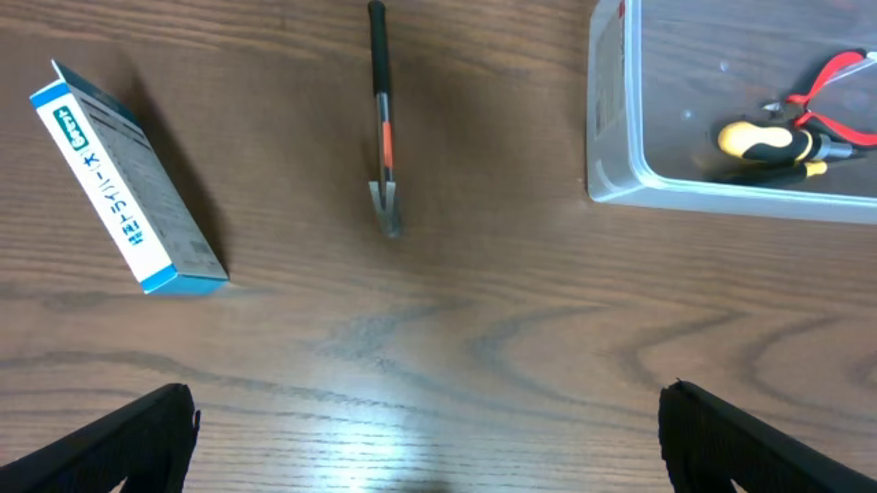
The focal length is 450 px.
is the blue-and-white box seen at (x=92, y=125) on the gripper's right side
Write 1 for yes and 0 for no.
0
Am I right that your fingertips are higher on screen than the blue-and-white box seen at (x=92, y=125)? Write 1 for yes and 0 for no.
0
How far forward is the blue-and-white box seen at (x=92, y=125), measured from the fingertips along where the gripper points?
7.3 inches
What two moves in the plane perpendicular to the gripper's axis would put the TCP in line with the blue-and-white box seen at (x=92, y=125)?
left 7.9 inches, up 0.9 inches
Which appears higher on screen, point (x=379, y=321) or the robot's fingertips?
point (x=379, y=321)
